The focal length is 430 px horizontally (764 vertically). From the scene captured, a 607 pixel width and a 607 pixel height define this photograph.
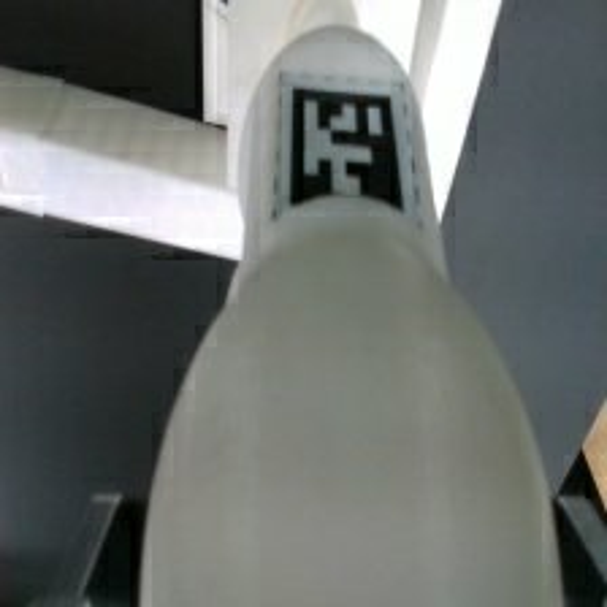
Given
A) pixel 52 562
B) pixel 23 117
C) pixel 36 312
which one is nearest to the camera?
pixel 23 117

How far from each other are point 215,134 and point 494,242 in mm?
155

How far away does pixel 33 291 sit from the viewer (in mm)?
236

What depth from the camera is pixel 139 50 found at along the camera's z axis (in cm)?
19.0

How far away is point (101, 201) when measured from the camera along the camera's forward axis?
18.3 centimetres

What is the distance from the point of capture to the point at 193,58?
0.193m

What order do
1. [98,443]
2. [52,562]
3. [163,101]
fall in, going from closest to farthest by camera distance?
[163,101]
[98,443]
[52,562]

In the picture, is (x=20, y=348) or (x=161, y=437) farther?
(x=161, y=437)

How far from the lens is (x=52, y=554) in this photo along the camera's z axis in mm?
326

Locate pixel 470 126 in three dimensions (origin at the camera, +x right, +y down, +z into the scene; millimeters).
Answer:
(80, -48, 213)

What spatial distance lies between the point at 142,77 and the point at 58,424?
0.155 meters

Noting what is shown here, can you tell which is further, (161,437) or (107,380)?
(161,437)

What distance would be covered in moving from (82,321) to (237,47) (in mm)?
135

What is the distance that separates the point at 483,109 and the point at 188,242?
0.478 feet

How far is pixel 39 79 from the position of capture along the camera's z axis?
0.190 metres

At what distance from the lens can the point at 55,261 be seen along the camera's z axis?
0.754ft

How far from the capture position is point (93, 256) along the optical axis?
0.230 m

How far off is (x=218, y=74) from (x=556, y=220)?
18.6 cm

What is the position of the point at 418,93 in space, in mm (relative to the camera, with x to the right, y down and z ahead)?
(45, -47, 174)

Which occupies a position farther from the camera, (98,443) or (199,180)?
(98,443)

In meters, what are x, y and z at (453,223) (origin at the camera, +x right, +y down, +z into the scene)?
(0.080, -0.023, 0.234)

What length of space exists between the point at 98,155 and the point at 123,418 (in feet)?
0.426

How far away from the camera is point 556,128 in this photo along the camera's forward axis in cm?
21.6
